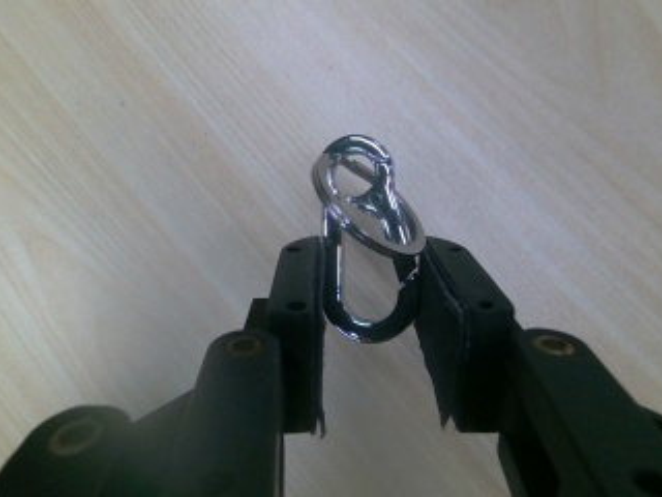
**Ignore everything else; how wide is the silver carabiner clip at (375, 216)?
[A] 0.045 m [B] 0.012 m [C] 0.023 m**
[C]

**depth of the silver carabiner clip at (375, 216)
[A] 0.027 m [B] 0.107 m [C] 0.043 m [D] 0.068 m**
[B]

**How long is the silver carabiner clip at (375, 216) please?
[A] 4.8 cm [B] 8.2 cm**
[A]

